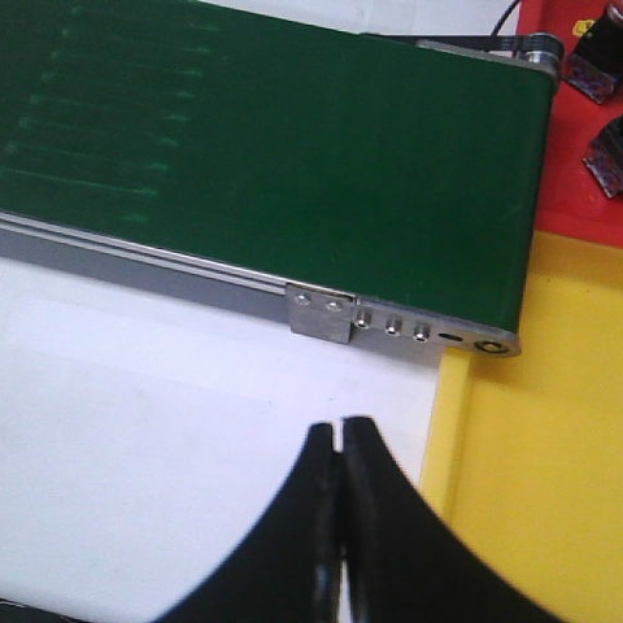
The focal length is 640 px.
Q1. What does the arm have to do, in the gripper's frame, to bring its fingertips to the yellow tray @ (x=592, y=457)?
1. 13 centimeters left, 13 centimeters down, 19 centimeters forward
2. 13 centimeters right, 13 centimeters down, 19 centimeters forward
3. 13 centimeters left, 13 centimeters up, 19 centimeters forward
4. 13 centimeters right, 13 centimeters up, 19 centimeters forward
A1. 2. 13 centimeters right, 13 centimeters down, 19 centimeters forward

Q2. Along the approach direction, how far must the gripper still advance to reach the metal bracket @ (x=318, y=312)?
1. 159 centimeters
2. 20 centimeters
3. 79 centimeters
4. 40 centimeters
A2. 2. 20 centimeters

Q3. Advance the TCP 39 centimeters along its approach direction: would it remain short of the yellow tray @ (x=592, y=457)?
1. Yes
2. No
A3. 2. No

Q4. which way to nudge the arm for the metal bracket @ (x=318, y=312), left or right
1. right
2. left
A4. 2. left

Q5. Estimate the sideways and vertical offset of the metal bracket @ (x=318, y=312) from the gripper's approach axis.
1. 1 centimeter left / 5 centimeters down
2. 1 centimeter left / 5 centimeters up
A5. 1. 1 centimeter left / 5 centimeters down

